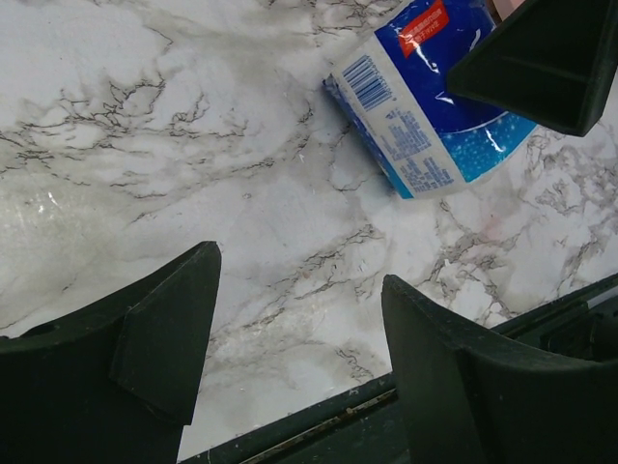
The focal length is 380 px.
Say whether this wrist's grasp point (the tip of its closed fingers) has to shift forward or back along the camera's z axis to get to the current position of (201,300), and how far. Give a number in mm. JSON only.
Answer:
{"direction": "back", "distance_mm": 22}

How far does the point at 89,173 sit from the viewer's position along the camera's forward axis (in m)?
0.206

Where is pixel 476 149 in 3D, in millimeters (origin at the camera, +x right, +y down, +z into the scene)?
(100, -53, 228)

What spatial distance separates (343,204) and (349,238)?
0.085ft

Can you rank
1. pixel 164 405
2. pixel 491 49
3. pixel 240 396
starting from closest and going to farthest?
pixel 164 405 → pixel 491 49 → pixel 240 396

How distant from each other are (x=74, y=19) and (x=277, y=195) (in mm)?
151

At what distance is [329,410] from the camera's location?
27.2 cm

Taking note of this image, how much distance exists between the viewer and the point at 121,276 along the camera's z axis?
8.27 inches

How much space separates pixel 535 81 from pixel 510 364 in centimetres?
16.0

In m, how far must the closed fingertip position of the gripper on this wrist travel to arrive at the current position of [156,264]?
0.110

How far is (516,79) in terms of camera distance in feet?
0.586

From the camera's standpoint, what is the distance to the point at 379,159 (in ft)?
0.897

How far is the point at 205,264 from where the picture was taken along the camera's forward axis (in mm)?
140

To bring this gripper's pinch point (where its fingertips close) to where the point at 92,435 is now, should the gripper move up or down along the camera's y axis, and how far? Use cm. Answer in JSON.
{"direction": "down", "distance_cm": 1.7}

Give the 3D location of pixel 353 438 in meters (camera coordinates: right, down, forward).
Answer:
(0.031, 0.150, 0.279)

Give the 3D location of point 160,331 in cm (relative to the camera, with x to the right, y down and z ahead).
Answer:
(-3.8, 2.4, 9.4)

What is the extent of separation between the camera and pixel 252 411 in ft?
0.794

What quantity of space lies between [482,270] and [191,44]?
1.022 ft

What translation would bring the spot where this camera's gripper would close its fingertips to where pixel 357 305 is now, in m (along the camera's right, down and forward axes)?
(0.041, 0.034, 0.139)

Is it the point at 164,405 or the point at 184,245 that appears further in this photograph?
the point at 184,245

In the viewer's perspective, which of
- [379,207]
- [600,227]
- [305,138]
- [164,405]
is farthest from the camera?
[600,227]

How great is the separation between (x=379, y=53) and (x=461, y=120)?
0.061 m

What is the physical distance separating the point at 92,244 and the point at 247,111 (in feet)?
0.417

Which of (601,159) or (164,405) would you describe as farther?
(601,159)

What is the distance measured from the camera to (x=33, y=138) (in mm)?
194

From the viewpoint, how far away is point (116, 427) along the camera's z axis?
0.072 m
